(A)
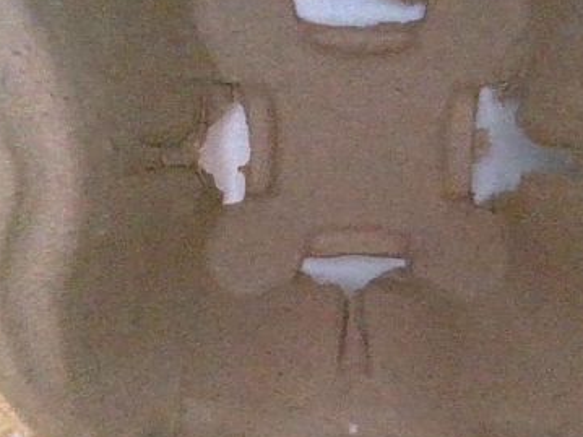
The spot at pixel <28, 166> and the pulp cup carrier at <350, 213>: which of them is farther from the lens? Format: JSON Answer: {"estimate": "pulp cup carrier at <350, 213>"}
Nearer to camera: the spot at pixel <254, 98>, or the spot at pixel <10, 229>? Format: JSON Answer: {"estimate": "spot at pixel <10, 229>"}
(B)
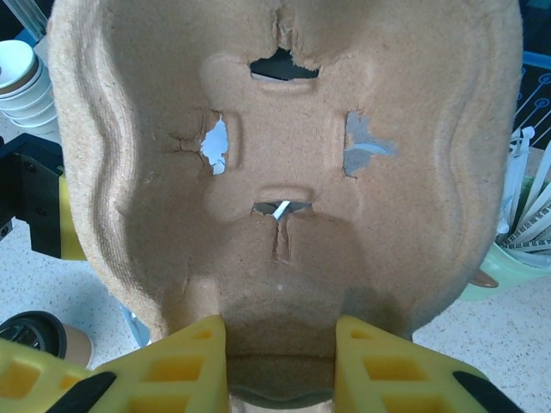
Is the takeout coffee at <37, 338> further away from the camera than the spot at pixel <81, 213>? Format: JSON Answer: {"estimate": true}
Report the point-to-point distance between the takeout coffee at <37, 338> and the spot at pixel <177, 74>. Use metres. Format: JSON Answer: {"estimate_m": 0.392}
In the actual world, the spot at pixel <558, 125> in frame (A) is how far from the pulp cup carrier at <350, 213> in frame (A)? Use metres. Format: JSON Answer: {"estimate_m": 0.040}
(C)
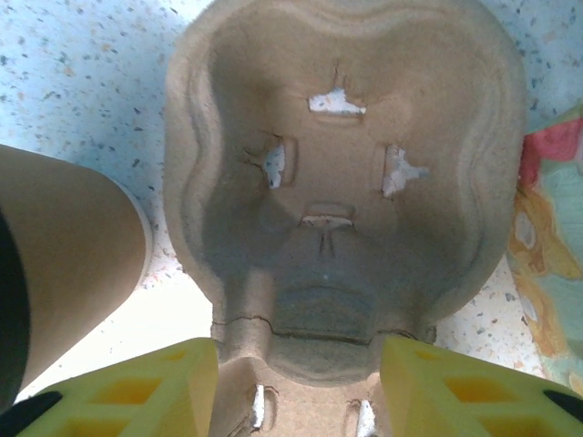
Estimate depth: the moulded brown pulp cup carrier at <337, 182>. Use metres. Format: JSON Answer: {"estimate_m": 0.148}
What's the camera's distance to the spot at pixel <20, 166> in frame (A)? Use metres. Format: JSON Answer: {"estimate_m": 0.078}
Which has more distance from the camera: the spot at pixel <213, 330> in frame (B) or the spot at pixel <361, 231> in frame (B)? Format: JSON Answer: {"estimate": "spot at pixel <361, 231> in frame (B)"}
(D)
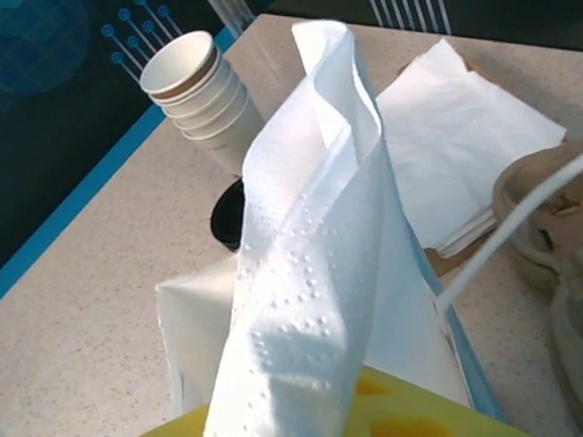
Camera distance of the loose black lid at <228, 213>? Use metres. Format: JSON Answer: {"estimate_m": 0.584}
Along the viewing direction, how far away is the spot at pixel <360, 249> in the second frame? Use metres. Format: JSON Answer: {"estimate_m": 0.099}
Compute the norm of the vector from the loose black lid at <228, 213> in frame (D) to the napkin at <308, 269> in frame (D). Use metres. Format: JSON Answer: {"estimate_m": 0.518}
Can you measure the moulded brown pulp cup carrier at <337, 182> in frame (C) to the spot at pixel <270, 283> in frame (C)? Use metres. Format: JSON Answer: {"estimate_m": 0.056}
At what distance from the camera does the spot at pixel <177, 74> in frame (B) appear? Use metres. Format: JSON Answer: {"estimate_m": 0.091}
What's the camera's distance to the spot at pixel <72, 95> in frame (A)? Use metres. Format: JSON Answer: {"estimate_m": 0.080}
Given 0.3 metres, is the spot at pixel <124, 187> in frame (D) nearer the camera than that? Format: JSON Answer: {"estimate": false}
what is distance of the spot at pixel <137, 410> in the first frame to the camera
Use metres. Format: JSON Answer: {"estimate_m": 0.088}
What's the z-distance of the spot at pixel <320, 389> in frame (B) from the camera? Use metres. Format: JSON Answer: {"estimate_m": 0.086}
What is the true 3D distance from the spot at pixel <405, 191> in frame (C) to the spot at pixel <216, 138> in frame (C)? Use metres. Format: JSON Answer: {"estimate_m": 0.075}
